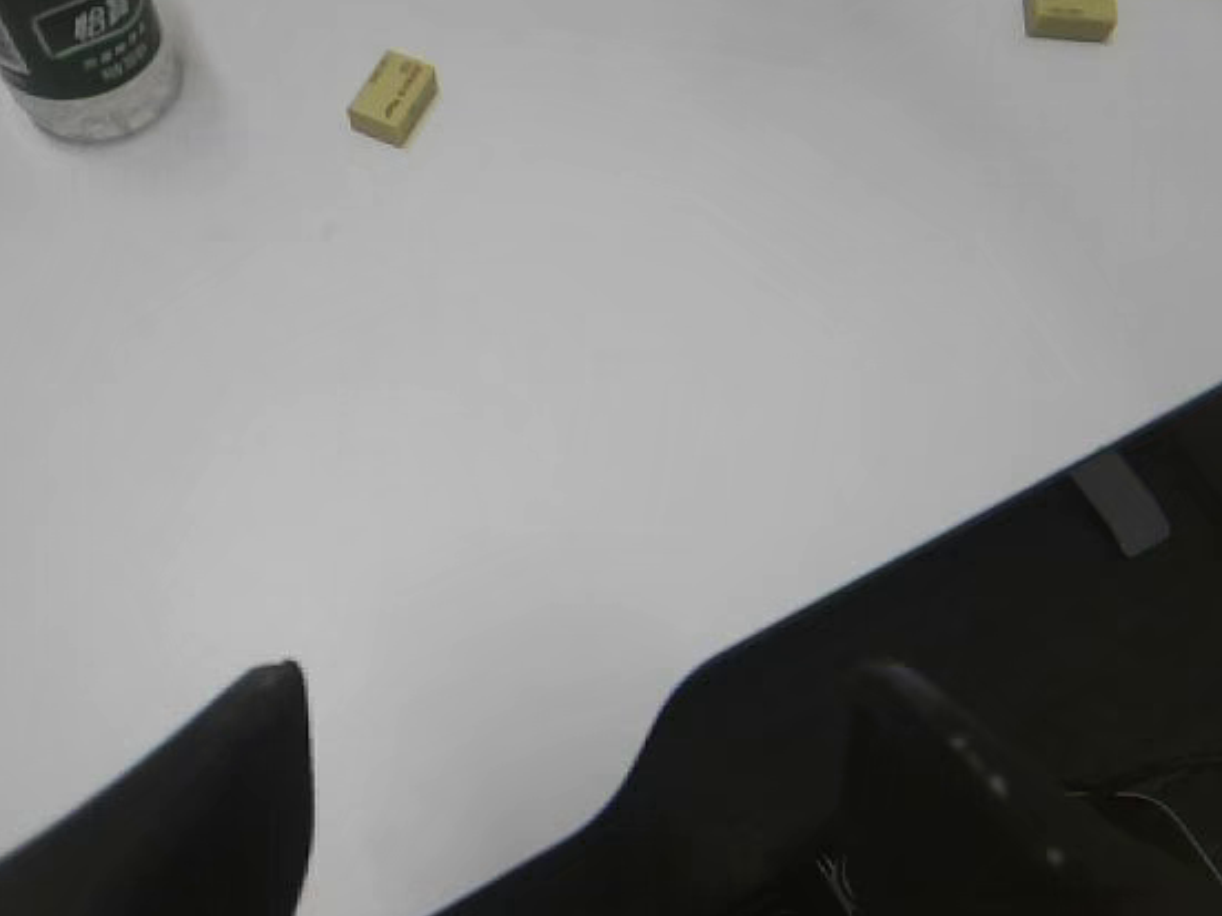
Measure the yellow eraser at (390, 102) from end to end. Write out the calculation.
Actual size ≈ 3.4 cm
Edges: (371, 134), (419, 59)
Size in the image = sqrt((419 - 371)^2 + (134 - 59)^2) = 89 px
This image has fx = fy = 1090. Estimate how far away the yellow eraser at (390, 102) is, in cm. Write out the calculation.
Distance from the camera = focal length * actual size / size in the image = 1090 * 3.4 / 89 = 41.6 cm
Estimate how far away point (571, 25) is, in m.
0.434
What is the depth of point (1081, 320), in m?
0.381
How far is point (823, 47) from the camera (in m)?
0.432
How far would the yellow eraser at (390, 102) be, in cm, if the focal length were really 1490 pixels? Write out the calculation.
Distance from the camera = focal length * actual size / size in the image = 1490 * 3.4 / 89 = 56.9 cm
